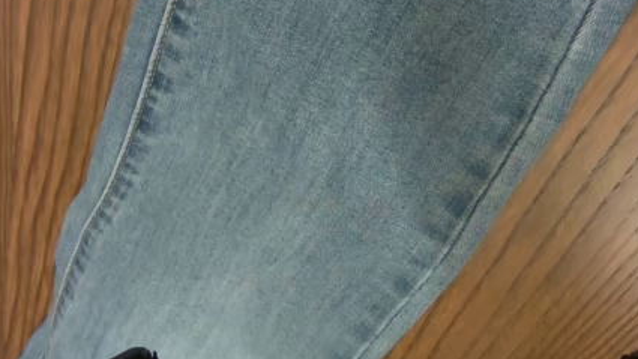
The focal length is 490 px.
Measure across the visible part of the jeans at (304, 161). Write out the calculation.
Physical size ≈ 17.1 cm
Endpoints: (113, 94), (488, 227)
Apparent size = √((488 − 113)² + (227 − 94)²) = 398 px
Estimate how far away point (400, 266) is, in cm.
21.3
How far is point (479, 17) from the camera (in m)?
0.160
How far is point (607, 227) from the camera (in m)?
0.182
